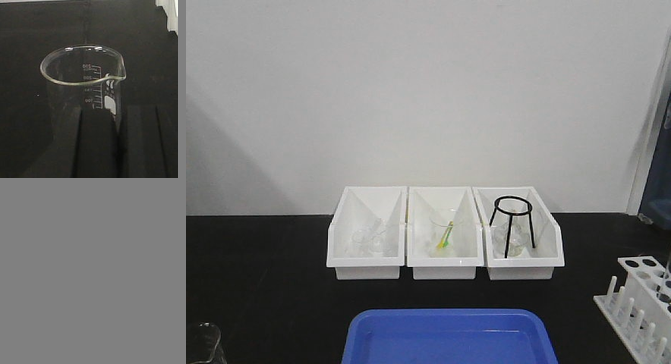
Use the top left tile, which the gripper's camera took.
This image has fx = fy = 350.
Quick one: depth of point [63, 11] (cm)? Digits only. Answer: 74.5
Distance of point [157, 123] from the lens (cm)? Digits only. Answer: 10.1
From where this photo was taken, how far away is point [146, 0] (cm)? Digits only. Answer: 77.6
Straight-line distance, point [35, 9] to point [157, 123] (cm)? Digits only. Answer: 69.9
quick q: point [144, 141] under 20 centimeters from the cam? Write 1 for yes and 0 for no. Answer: 1
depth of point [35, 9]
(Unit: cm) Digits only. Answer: 76.3
